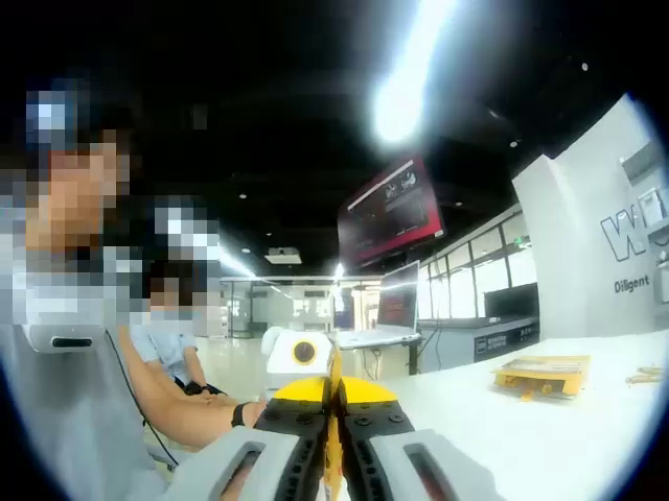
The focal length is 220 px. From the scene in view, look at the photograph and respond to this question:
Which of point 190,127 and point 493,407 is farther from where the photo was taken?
point 190,127

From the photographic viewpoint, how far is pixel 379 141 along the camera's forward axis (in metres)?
2.05

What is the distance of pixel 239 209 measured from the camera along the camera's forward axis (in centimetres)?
291.4

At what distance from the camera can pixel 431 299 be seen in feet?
16.35

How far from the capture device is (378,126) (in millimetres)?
1868

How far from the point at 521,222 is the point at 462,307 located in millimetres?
2215

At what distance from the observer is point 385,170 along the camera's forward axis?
828mm

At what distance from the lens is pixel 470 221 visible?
3.75 meters

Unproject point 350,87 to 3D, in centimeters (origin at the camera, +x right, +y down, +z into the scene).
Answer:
(13.3, -157.6, 142.8)

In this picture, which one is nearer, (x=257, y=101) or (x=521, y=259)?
(x=257, y=101)

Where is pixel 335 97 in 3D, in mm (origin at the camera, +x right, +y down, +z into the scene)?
(-1, -1532, 1534)

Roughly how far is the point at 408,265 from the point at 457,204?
115.14 inches

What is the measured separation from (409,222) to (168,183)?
9.431ft

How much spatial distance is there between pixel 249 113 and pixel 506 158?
3102mm

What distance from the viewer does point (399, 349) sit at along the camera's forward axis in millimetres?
903

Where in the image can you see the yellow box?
[543, 376]

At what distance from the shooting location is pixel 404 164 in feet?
2.40

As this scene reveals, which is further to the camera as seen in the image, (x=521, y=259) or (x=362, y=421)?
(x=521, y=259)
